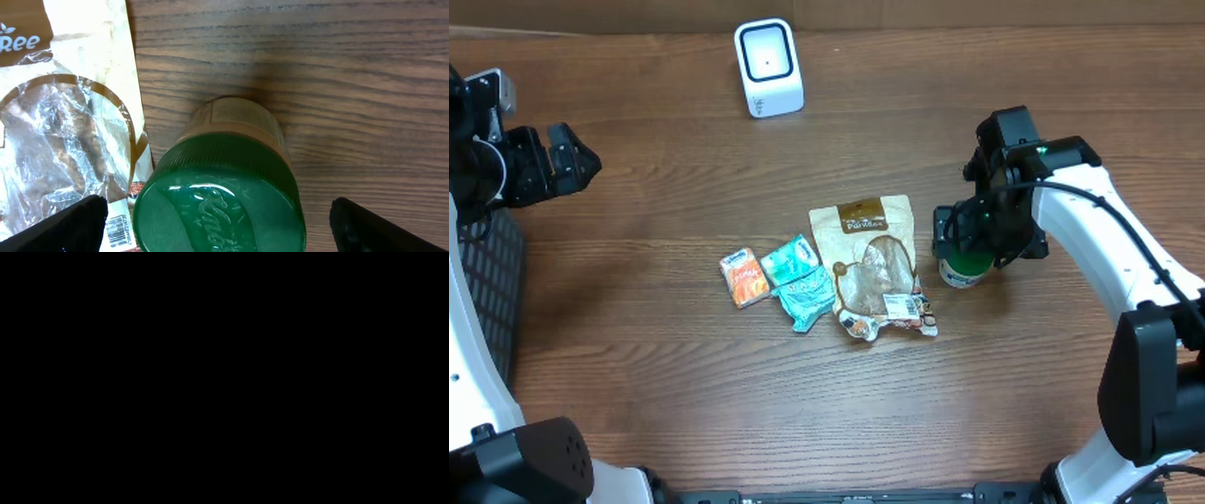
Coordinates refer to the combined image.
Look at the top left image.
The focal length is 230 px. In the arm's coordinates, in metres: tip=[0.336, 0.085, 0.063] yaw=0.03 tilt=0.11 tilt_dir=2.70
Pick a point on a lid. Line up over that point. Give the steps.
Lid: at (218, 204)
Spot straight below the gripper: (222, 208)
Error right in the image ≈ 0.000 m
Error up in the image ≈ 0.013 m
Image right, in the arm's axes = (cos(yaw), sin(yaw)) = (cos(0.03), sin(0.03)) = (1.000, 0.030)
Image up, in the arm's axes = (-sin(yaw), cos(yaw)) = (-0.030, 1.000)
Move = error right · image right + error up · image up = 0.000 · (1.000, 0.030) + 0.013 · (-0.030, 1.000) = (0.000, 0.013) m
Target = tip + move = (0.336, 0.085) + (0.000, 0.013) = (0.336, 0.098) m
Distance to move = √(0.000² + 0.013²) = 0.013 m
Lined up already (within 0.02 m)? 0.013 < 0.02, so yes
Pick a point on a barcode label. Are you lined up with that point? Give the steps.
Barcode label: at (116, 227)
Spot straight below the gripper: (222, 208)
Error right in the image ≈ -0.084 m
Error up in the image ≈ -0.067 m
Image right, in the arm's axes = (cos(yaw), sin(yaw)) = (cos(0.03), sin(0.03)) = (1.000, 0.030)
Image up, in the arm's axes = (-sin(yaw), cos(yaw)) = (-0.030, 1.000)
Move = error right · image right + error up · image up = -0.084 · (1.000, 0.030) + (-0.067) · (-0.030, 1.000) = (-0.082, -0.070) m
Target = tip + move = (0.336, 0.085) + (-0.082, -0.070) = (0.254, 0.015) m
Distance to move = √((-0.082)² + (-0.070)²) = 0.108 m
Lined up (within 0.02 m)? 0.108 ≥ 0.02, so no
